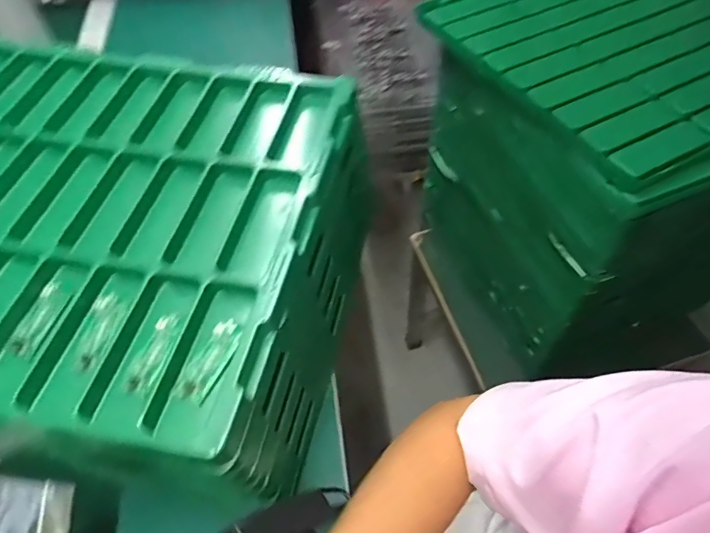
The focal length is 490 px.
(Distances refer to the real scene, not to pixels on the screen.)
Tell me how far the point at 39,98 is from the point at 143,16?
0.629 meters

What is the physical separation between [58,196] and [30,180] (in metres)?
0.037

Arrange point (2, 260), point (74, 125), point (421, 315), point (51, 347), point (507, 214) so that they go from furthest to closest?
point (421, 315) > point (507, 214) > point (74, 125) > point (2, 260) > point (51, 347)

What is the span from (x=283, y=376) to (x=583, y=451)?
20.8 cm

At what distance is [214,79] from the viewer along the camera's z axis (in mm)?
494

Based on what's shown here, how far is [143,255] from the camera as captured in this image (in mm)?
370

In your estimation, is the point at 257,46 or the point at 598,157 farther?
the point at 257,46

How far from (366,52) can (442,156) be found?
35.5cm

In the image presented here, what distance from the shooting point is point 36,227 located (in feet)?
1.294

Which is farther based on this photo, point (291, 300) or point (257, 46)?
point (257, 46)

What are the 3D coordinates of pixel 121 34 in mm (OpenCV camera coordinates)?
(-464, -462, 1036)

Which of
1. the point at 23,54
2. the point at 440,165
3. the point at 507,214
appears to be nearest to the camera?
the point at 23,54

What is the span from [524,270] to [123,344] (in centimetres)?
50.8

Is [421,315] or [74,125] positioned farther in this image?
[421,315]

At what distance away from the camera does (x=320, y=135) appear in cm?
43.6

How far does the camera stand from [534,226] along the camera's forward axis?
0.604 meters

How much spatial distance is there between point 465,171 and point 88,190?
0.523m

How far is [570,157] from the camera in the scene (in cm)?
50.7

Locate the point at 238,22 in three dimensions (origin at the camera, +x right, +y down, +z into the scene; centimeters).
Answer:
(-23.1, -48.8, 102.7)

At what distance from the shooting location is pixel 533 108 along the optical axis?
541 mm

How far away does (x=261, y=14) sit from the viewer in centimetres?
100.9

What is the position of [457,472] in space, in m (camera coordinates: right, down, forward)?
(0.074, 0.148, 0.336)

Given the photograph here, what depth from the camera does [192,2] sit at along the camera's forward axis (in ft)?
3.307
